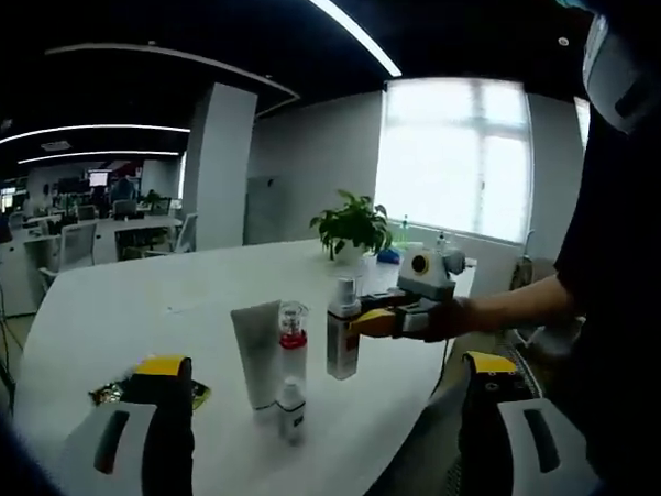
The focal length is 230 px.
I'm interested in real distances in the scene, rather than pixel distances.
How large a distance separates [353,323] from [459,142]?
2.502m

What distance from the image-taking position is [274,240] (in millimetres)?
3613

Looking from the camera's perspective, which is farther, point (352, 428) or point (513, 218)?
point (513, 218)

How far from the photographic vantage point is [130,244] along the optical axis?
2.661m

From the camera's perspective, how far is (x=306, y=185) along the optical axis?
316.1 cm

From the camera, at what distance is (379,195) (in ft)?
8.602

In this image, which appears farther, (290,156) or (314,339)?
(290,156)

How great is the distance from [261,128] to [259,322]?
4257 millimetres

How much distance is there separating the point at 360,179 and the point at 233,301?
2374mm

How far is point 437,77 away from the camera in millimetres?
1926

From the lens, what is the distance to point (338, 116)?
276.1 centimetres

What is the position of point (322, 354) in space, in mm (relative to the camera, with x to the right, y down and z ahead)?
(-15, 215, 435)

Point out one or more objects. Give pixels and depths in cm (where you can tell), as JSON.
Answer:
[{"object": "white tube", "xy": [259, 351], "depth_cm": 23.0}, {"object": "crumpled gold wrapper", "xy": [108, 393]}, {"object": "red band", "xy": [293, 345]}, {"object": "small white bottle", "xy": [290, 409], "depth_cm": 20.4}, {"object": "white table", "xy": [135, 318], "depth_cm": 40.9}]

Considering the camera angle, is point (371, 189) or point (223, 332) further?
point (371, 189)

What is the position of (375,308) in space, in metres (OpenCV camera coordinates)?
(0.055, 0.074, 0.274)

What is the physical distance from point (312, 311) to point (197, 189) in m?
2.612

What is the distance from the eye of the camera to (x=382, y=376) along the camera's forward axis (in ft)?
1.231

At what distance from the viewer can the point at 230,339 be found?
1.437 feet
